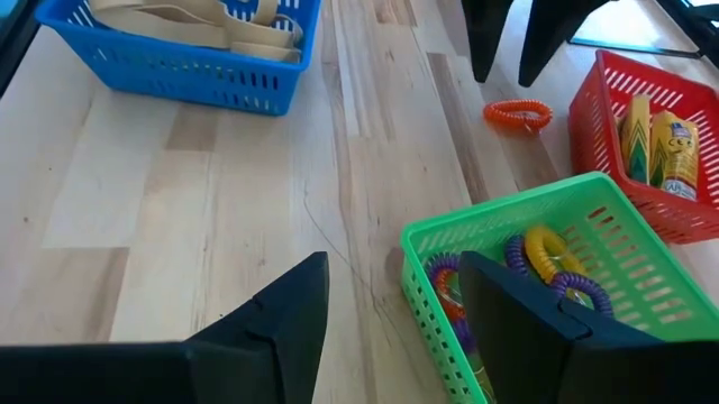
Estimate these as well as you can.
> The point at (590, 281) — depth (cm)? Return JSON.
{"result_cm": 21.0}
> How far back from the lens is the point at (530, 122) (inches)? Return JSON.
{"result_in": 12.5}
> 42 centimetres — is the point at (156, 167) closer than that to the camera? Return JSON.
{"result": true}
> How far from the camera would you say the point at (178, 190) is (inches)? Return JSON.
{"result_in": 9.0}
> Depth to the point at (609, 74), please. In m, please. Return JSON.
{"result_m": 0.325}
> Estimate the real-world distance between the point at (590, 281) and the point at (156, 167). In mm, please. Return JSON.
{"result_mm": 274}
